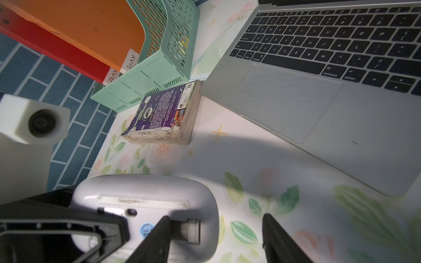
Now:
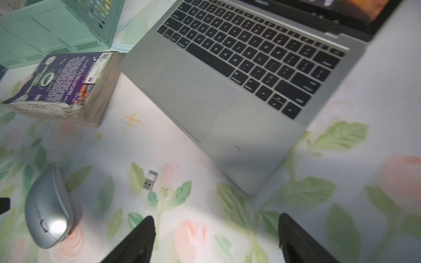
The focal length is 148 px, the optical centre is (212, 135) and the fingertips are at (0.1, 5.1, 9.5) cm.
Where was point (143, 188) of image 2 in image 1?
[241, 195]
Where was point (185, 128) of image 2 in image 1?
[278, 133]
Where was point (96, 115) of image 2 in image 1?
[187, 134]
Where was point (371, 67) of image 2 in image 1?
out of view
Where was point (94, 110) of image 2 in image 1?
[186, 129]
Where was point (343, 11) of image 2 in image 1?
out of view
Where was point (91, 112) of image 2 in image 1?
[185, 131]
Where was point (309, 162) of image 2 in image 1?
out of view
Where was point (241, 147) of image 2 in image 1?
[360, 142]
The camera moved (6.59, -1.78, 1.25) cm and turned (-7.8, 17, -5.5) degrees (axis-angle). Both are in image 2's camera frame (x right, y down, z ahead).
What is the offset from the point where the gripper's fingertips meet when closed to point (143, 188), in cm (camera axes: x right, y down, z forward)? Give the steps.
Match in image 1: (241, 195)
Lens distortion: small
With the camera's turn undone = (241, 195) rotated by (7.8, -17, 5.5) degrees = (192, 172)
Shift in x = 192 - 143 = 49 px
Pixels from centre = 192 - 212 = -20 px
Depth = (focal length × move right - pixels from centre × move ahead) / shift = (148 × 6.59 - (-20) × 1.25) / 49 = (975.32 - (-25)) / 49 = 1000.32 / 49 = 20.4 cm
Right of the camera ≈ -9.5 cm
Down from the camera ≈ 6.7 cm
Offset = (right, down, depth) - fingertips = (-9.5, 6.7, 20.4) - (0.1, 5.1, 9.5) = (-9.6, 1.6, 10.9) cm
Between the fingers? no
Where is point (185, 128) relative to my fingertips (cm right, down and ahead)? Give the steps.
Match in image 1: (278, 133)
Lens distortion: small
With the camera's turn undone = (278, 133) rotated by (7.8, -17, 5.5) degrees = (231, 117)
Shift in x = 231 - 185 = 46 px
Pixels from centre = 231 - 212 = 19 px
Depth = (focal length × move right - pixels from centre × move ahead) / shift = (148 × 6.59 - 19 × 1.25) / 46 = (975.32 - 23.75) / 46 = 951.57 / 46 = 20.7 cm
Right of the camera = (x - centre x) × depth / focal length = (185 - 212) × 20.7 / 148 = -3.8 cm
Down from the camera = (y - centre y) × depth / focal length = (128 - 135) × 20.7 / 148 = -1.0 cm
Offset = (right, down, depth) - fingertips = (-3.8, -1.0, 20.7) - (0.1, 5.1, 9.5) = (-3.9, -6.1, 11.2) cm
Between the fingers? no
